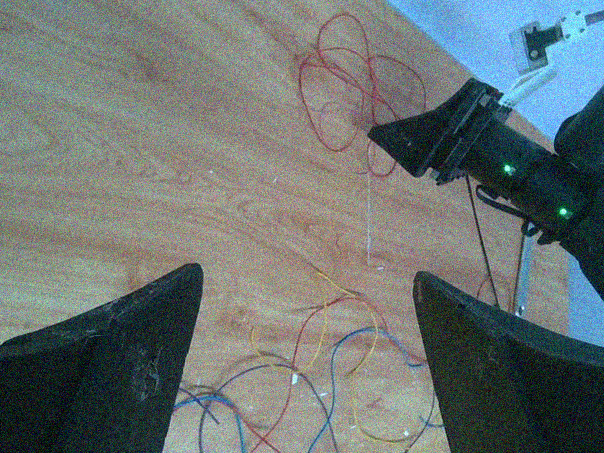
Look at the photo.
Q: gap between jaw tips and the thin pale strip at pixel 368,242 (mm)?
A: 287 mm
